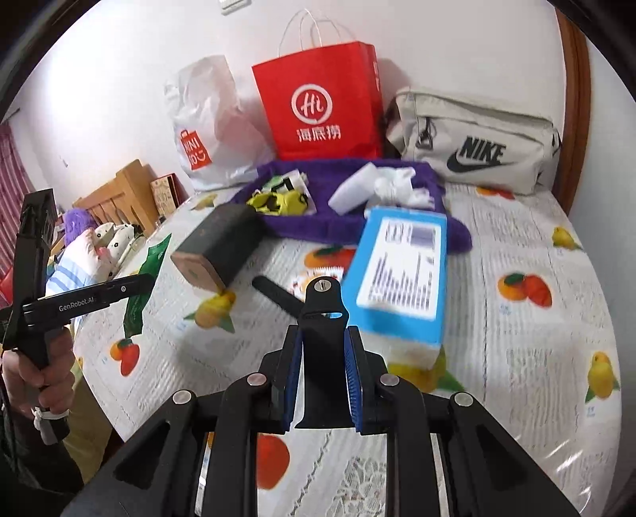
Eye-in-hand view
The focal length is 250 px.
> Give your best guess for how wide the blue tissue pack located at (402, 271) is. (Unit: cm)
8.9 centimeters
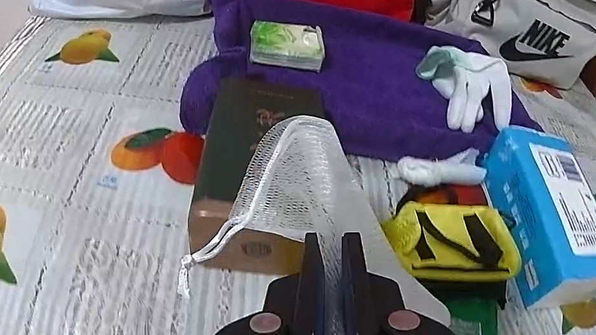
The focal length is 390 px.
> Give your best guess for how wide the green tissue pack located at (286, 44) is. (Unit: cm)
7.7 centimeters
